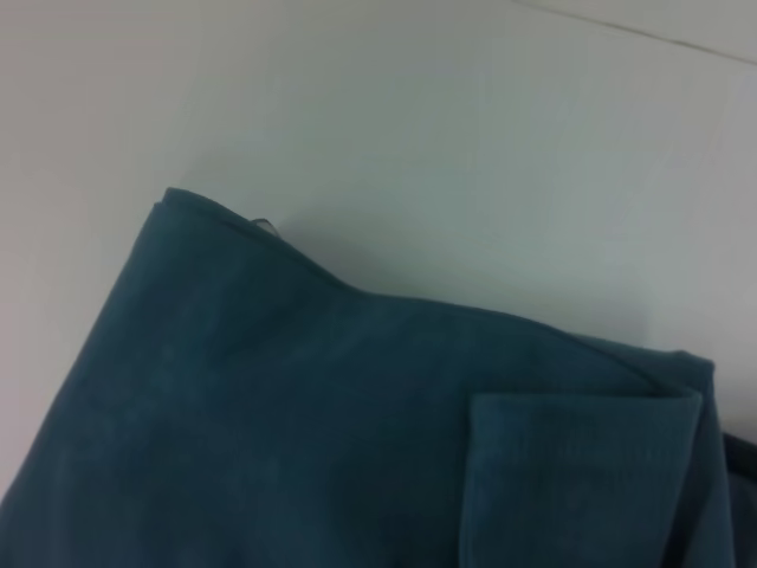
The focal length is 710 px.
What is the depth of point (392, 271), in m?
0.298
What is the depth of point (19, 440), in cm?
29.6
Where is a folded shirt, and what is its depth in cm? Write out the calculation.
Position in the image: (296, 414)
Endpoints: (66, 378), (712, 378)
Apparent span = 712 - 66 = 646 px
True span ≈ 20.0 cm
Distance from the camera = focal length * true span / apparent span = 710 * 20.0 / 646 = 22.0 cm
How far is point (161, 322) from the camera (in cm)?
23.5
